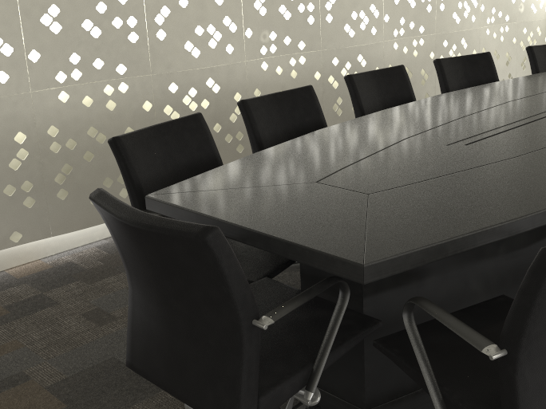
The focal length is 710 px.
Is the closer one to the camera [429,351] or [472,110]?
[429,351]

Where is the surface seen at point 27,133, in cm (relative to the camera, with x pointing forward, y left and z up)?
(306, 104, 30)

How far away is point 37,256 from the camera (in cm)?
327

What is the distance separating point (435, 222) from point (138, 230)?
63 cm

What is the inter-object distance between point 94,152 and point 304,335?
195 cm

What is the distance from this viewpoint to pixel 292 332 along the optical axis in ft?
5.44

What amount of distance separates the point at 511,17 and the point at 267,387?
4.96m

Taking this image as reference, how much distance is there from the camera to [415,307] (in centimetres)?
187

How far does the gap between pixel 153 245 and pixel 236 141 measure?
2500 millimetres

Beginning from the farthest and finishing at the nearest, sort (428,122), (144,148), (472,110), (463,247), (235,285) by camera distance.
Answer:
(472,110) > (428,122) > (144,148) > (463,247) > (235,285)

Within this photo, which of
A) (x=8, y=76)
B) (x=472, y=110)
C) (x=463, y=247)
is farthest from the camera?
(x=8, y=76)

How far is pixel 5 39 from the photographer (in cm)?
291

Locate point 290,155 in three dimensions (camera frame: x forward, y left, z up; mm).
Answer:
(2170, -53, 152)

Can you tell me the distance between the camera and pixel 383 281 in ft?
5.87

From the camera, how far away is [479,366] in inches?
57.7

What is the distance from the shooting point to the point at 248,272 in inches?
79.2

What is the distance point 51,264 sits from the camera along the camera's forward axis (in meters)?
3.21

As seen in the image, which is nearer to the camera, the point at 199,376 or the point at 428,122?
the point at 199,376

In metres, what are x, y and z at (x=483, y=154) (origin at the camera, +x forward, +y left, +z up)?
(2.06, -0.62, 0.15)

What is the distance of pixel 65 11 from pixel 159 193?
1565 millimetres

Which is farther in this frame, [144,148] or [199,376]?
[144,148]

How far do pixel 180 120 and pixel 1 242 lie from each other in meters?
1.23

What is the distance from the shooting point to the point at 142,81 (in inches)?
134
